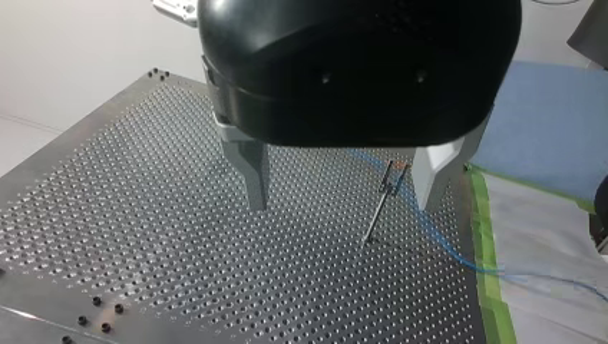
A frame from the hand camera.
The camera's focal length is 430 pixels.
[request] The spot at pixel x=508, y=184 — depth? Tell me briefly.
[reply] Measured from the camera, the spot at pixel x=508, y=184 is 41.5 inches away.
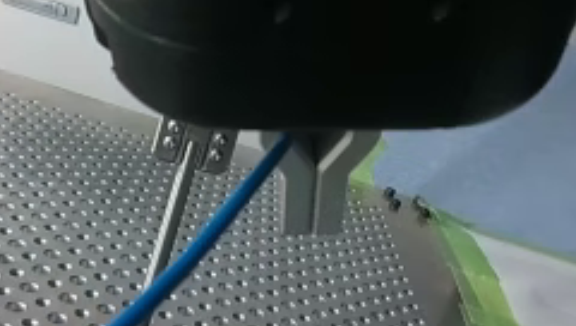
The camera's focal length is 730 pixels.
[request] The clip seen at x=193, y=142 — depth? Tell me briefly.
[reply] Measured from the camera, the clip seen at x=193, y=142 is 11.6 inches away.
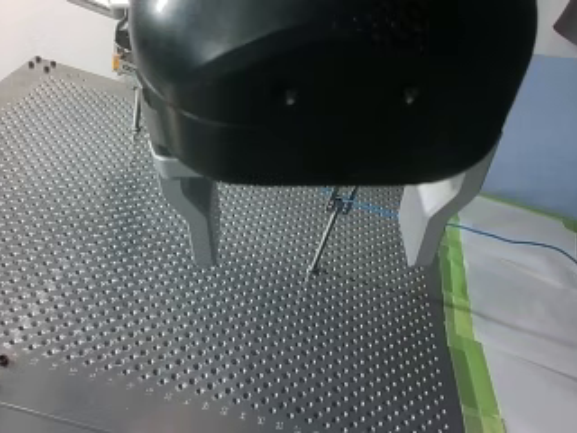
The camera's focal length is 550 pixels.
[request] The spot at pixel x=148, y=331 — depth? Tell me briefly.
[reply] Measured from the camera, the spot at pixel x=148, y=331 is 24.2 inches away.
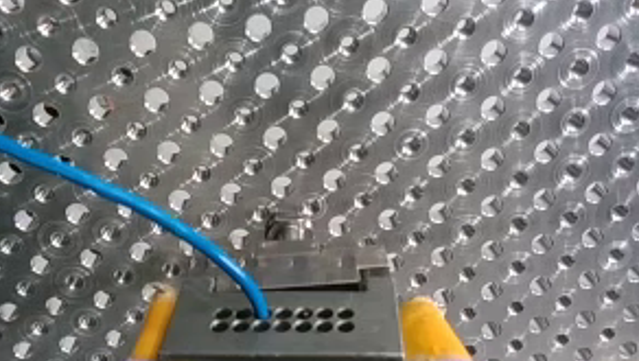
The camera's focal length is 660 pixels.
[request] The spot at pixel x=611, y=55 — depth? Tell me briefly.
[reply] Measured from the camera, the spot at pixel x=611, y=55 is 9.7 inches away.
